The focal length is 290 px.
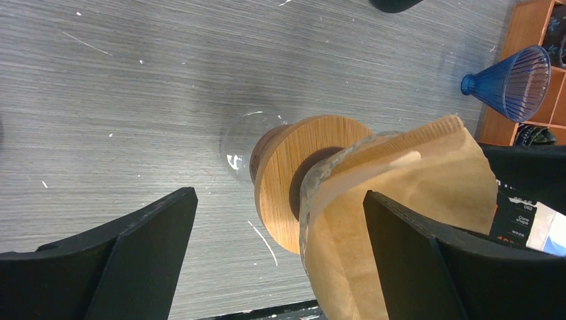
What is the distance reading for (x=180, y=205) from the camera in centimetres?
12.7

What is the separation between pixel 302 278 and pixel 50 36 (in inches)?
14.82

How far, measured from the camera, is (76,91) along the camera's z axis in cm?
24.6

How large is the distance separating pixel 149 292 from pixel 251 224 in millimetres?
247

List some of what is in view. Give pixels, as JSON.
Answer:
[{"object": "wooden-collared glass dripper", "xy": [287, 173]}, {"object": "brown paper coffee filter", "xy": [414, 173]}]

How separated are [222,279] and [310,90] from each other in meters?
0.25

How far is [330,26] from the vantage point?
32.3 centimetres

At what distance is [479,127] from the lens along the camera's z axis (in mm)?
465

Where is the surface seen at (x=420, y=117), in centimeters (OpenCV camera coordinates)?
(19.6, -6.3, 41.0)

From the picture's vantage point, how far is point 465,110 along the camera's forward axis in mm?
444

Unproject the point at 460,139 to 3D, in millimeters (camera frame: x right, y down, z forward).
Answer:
(76, -9, 122)

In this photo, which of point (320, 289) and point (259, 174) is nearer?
point (320, 289)

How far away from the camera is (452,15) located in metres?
0.39

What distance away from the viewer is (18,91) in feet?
0.76

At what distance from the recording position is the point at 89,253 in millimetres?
68

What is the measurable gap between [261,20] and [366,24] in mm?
132

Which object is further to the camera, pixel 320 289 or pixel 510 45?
pixel 510 45

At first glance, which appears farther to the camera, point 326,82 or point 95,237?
point 326,82
